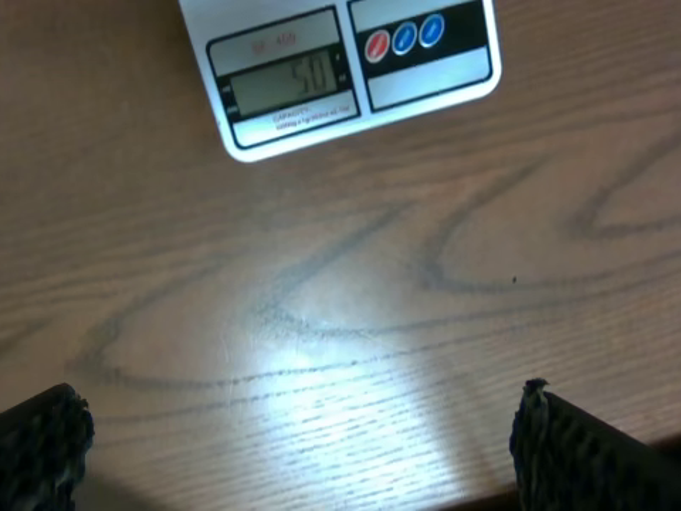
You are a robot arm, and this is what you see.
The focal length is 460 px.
| distance from camera to pixel (x=551, y=325) | 29.1 centimeters |
| the display seen at (x=280, y=87) z distance from camera | 23.3 centimeters |
| pixel (x=267, y=87) distance from lens | 23.3 centimeters |
| pixel (x=166, y=63) camera range | 24.2 centimeters |
| sensor-to-pixel (x=7, y=433) distance | 7.0 centimeters |
| closer to viewer pixel (x=307, y=83) vs pixel (x=24, y=412) | pixel (x=24, y=412) |
